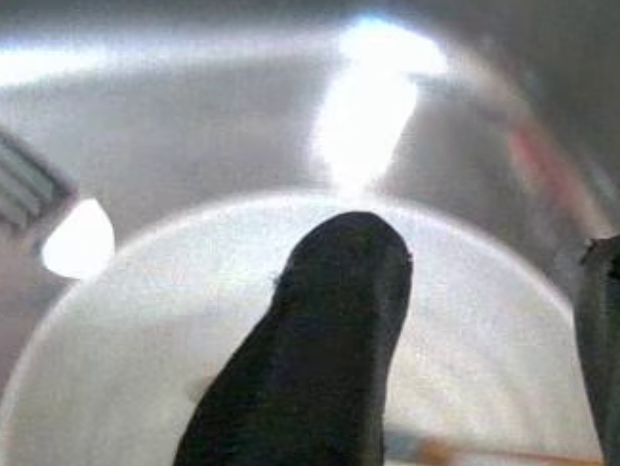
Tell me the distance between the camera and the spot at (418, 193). approx. 12.6 in
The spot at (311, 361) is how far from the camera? approx. 2.8 in
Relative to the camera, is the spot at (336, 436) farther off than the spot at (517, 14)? no
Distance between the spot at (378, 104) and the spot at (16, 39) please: approx. 5.6 in
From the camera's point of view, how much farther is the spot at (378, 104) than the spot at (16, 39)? approx. 2.0 in
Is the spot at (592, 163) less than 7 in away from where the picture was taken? no
